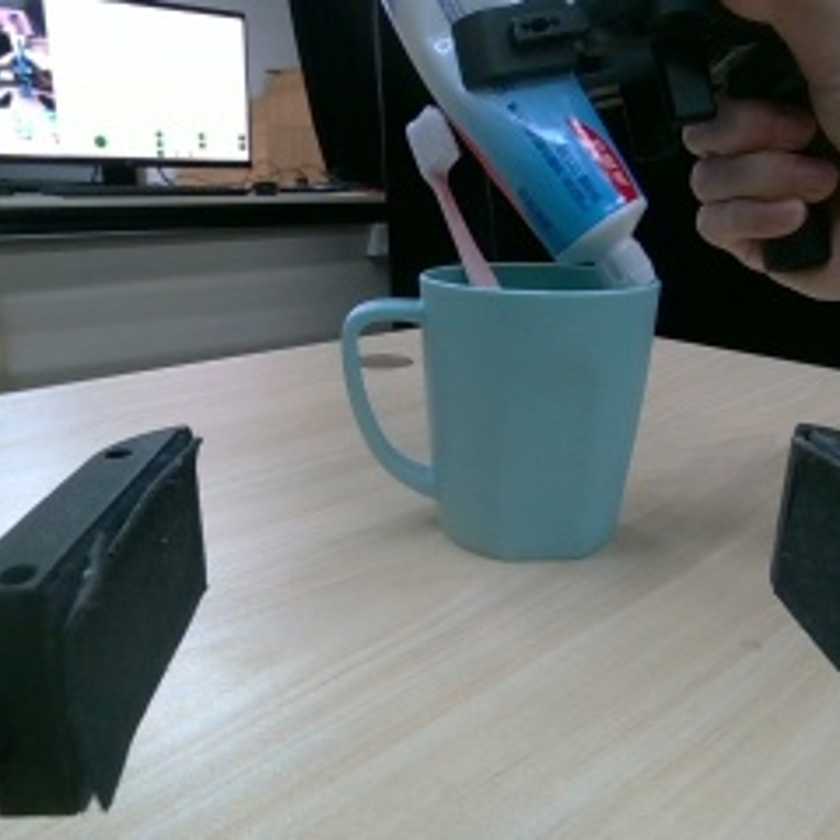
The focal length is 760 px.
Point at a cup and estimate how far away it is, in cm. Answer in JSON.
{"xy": [540, 341], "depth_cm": 24.7}
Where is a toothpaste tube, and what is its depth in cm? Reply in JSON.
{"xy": [530, 127], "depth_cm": 25.5}
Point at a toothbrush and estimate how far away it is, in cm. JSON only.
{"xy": [432, 138], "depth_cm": 31.1}
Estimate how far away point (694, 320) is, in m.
1.309
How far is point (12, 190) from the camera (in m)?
1.398
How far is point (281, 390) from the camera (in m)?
0.504
